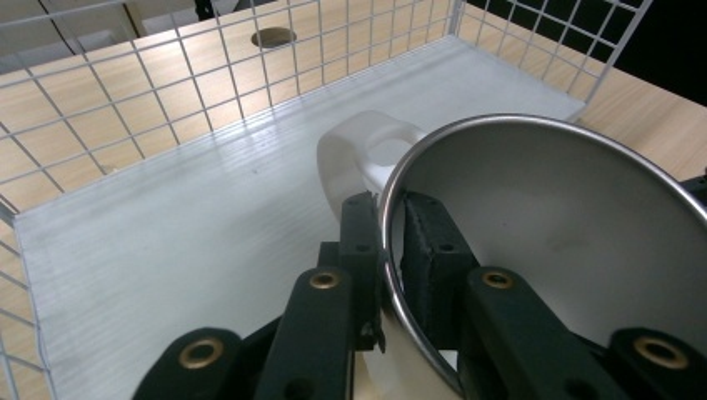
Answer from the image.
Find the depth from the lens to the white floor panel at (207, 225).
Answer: 21.4cm
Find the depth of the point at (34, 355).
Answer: 17.9cm
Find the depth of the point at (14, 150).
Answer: 27.1cm
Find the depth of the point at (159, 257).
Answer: 20.0cm
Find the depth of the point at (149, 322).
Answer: 17.6cm
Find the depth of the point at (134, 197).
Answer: 22.6cm
